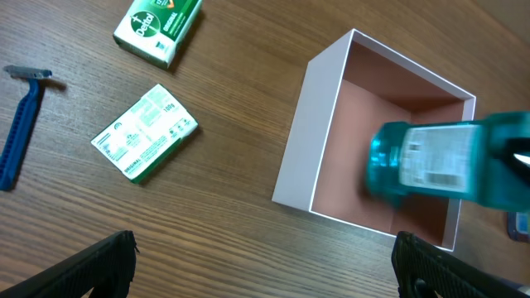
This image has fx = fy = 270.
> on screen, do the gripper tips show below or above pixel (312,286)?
above
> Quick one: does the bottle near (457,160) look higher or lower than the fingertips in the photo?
higher
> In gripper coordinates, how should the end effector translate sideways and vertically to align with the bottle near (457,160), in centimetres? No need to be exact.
right 16 centimeters, then down 3 centimeters
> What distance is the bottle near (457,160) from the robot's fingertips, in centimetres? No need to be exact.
roughly 20 centimeters
